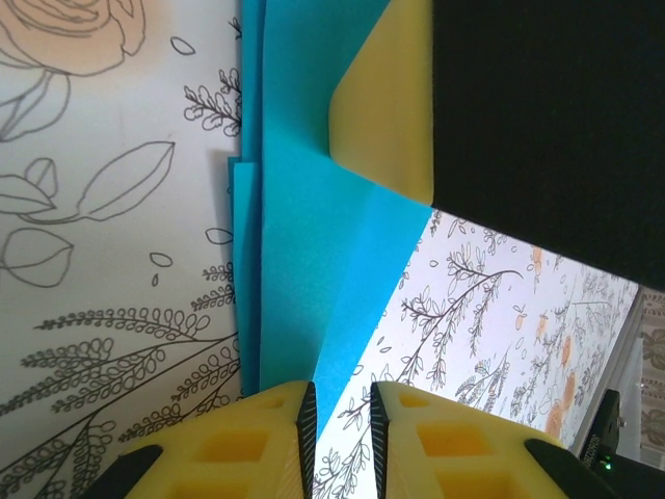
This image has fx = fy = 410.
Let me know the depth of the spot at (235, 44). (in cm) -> 8.4 cm from the camera.
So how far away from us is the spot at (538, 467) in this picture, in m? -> The camera is 0.057 m from the spot at (538, 467).
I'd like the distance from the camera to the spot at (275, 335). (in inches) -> Approximately 3.8 in.
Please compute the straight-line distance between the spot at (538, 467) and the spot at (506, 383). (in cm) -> approx 16.8 cm
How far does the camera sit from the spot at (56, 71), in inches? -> 2.5 in.
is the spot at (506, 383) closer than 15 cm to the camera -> No.
